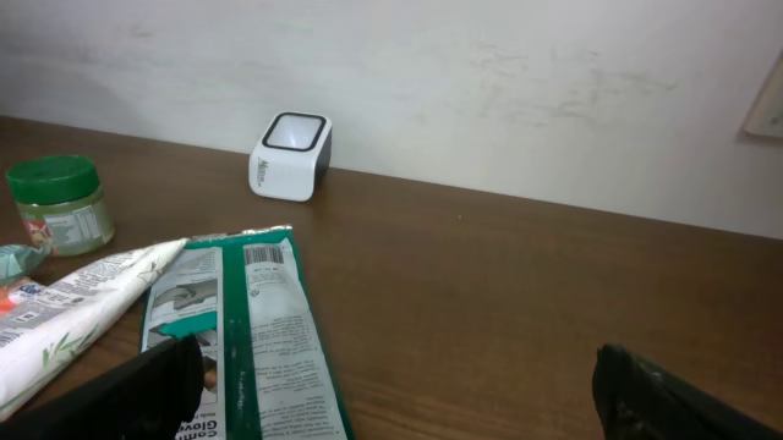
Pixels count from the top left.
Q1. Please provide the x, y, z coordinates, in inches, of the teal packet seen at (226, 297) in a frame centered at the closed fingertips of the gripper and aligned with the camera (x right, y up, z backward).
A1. -5.4, -1.3, -9.6

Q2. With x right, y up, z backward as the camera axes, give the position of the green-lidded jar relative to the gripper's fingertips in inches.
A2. -12.0, 2.7, -10.4

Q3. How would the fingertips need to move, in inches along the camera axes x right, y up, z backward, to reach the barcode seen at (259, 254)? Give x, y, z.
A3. -5.1, -0.1, -12.0

